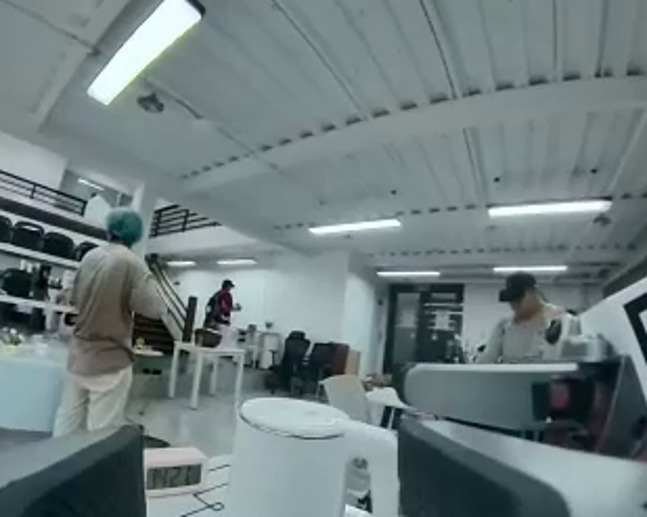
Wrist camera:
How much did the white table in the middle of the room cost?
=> I can't tell the table's price from the photo.
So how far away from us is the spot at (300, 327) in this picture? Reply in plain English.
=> Along the camera's viewing axis, the spot at (300, 327) is 5.04 m out.
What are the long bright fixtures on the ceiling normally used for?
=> Lighting the room
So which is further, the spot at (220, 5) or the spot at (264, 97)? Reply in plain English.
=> Of the spot at (220, 5) and the spot at (264, 97), the camera is farther from the spot at (264, 97).
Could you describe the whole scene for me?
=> This is a large, bright indoor workspace with a white ribbed ceiling, long light fixtures and an upper level with dark railings. Three people are standing in different parts of the room, among tables, chairs and shelves. A white container with a handle stands in the foreground between two dark gripper jaws.
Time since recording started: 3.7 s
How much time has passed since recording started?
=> 3.7 seconds
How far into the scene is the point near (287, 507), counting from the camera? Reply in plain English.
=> The scene depth at the point near (287, 507) is 0.26 m.
